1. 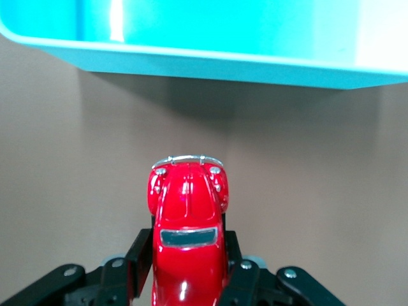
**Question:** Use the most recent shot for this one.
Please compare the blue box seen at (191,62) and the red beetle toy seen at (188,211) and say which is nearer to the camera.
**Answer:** The red beetle toy, I think.

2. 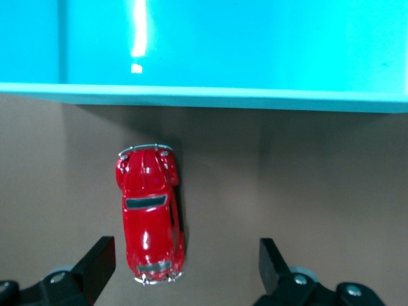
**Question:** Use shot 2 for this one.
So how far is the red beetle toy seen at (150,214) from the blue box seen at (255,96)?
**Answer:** Roughly 11.8 cm.

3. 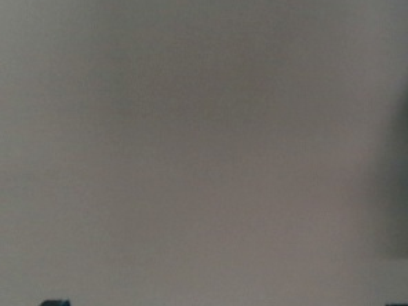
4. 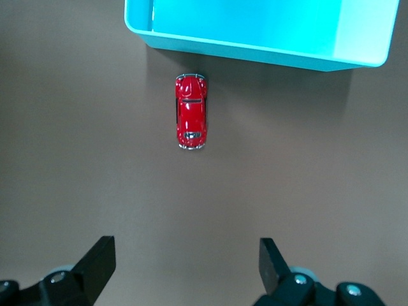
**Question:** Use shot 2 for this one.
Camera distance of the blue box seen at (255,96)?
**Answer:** 11.4 cm.

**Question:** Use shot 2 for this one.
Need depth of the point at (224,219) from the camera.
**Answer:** Depth: 21.8 cm.

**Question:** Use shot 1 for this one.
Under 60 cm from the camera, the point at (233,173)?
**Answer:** Yes.

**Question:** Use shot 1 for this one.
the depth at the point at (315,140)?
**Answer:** Roughly 28.0 cm from the viewpoint.

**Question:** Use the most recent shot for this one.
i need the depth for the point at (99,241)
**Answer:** The depth is 13.9 cm.

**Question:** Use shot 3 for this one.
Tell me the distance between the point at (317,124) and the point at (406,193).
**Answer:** Best guess: 13.7 cm.

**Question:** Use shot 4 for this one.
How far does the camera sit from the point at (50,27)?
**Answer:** That's 34.8 cm.

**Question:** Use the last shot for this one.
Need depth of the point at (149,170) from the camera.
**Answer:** That's 39.9 cm.

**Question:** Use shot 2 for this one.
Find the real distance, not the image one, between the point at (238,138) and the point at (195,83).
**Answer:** About 5.9 cm, straight-line.

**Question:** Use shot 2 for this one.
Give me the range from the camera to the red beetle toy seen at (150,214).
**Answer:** 18.3 cm, roughly.

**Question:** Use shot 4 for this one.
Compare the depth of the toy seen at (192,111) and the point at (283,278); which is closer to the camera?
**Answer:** It looks like the point at (283,278) is nearer.

